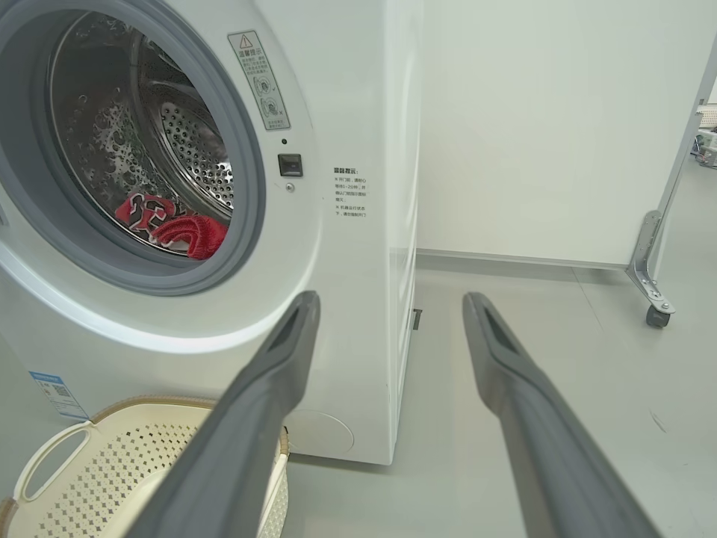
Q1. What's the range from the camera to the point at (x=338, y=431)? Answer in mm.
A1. Looks like 495 mm.

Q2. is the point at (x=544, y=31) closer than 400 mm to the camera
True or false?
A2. False.

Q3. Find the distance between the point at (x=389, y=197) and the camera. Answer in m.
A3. 0.320 m from the camera.

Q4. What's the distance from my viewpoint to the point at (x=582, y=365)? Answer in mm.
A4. 711 mm.

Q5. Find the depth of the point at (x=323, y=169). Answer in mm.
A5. I'd estimate 311 mm.

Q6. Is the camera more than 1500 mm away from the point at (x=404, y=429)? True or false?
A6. False.

